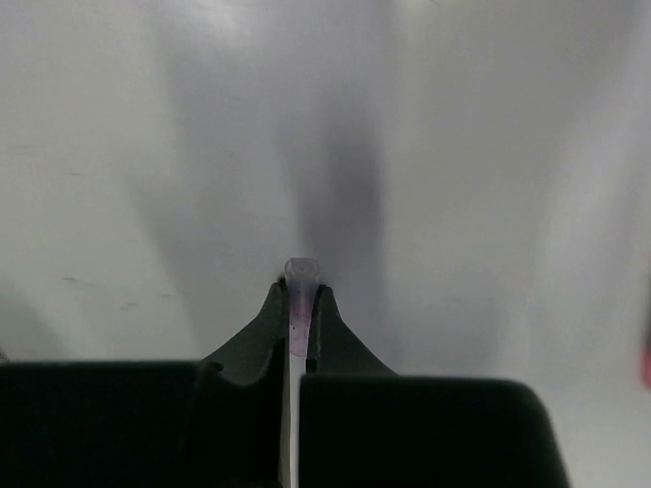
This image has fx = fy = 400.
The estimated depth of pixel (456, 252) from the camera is 0.140 m.
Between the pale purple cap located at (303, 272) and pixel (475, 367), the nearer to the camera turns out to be the pale purple cap located at (303, 272).
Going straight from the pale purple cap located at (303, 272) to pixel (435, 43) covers 0.082 m.
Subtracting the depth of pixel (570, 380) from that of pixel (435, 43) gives -0.070 m.
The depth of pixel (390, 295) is 0.152 m.
